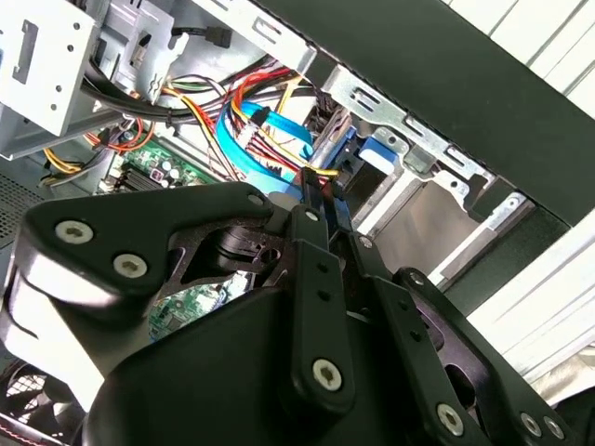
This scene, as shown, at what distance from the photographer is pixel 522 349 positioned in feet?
1.325

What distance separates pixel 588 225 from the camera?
13.30 inches

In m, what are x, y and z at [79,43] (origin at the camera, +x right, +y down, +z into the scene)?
(-0.097, -0.080, 0.162)

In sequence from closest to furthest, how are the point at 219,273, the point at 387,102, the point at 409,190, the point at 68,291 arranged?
the point at 68,291
the point at 219,273
the point at 387,102
the point at 409,190

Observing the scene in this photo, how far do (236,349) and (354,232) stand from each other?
0.074 m

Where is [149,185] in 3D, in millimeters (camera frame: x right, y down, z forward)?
(-140, -34, 349)

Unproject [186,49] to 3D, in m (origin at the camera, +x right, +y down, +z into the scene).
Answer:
(-0.093, -0.146, 0.310)

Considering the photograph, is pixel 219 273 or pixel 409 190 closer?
pixel 219 273

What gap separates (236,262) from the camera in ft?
0.364

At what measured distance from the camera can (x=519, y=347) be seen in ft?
1.323

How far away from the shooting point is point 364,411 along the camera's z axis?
7.0 centimetres

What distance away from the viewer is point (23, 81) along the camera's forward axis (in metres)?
0.173

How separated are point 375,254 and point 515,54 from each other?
0.852ft

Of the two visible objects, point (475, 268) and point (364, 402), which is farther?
point (475, 268)

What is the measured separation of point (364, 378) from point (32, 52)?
0.196 meters

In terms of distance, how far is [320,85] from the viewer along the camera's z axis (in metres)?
0.152

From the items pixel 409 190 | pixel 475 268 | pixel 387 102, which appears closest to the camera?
pixel 387 102

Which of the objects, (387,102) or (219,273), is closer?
(219,273)

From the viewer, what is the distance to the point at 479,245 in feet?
0.568

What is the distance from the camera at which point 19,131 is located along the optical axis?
207 mm

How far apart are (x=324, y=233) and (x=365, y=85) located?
7.0 cm

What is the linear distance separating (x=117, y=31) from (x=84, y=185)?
16.0 cm

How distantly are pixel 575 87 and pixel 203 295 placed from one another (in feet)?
1.304
